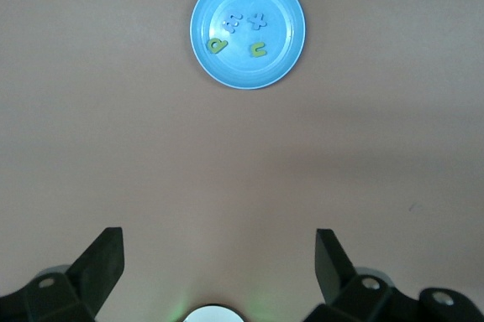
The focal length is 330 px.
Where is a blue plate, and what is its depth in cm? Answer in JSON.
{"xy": [249, 75], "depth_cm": 59.3}
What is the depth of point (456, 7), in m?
0.567
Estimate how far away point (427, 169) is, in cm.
62.5
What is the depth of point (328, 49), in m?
0.588
